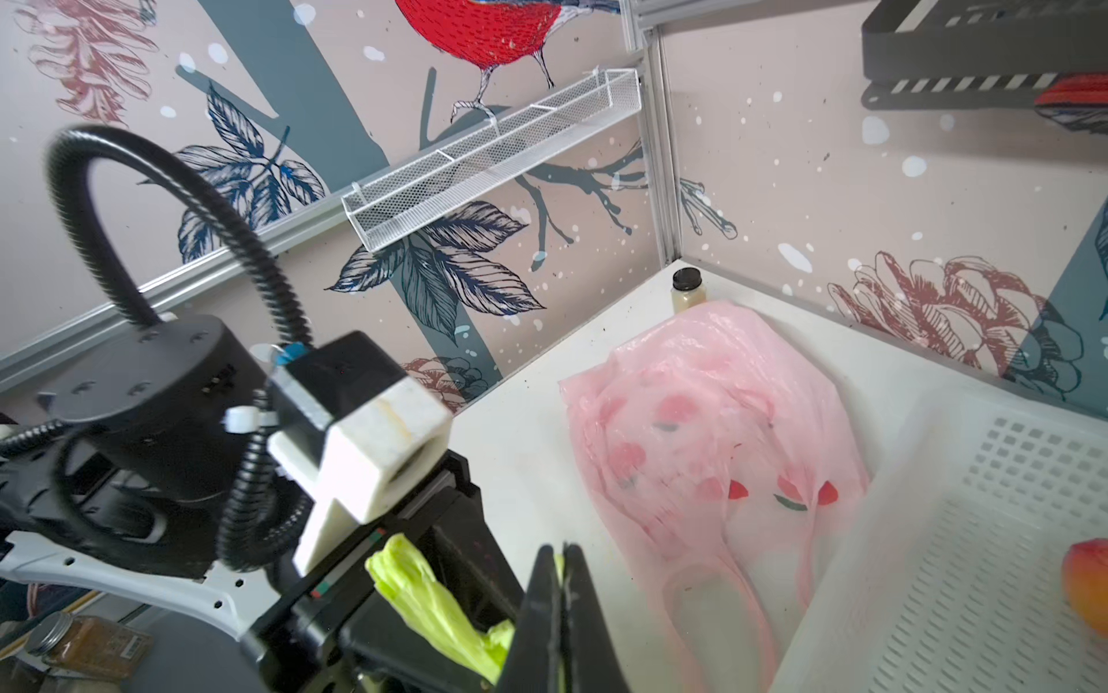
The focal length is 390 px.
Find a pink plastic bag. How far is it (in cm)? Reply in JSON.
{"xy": [721, 468], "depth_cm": 48.5}
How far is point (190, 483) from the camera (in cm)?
16.1
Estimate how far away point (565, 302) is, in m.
0.81
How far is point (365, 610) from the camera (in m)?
0.14
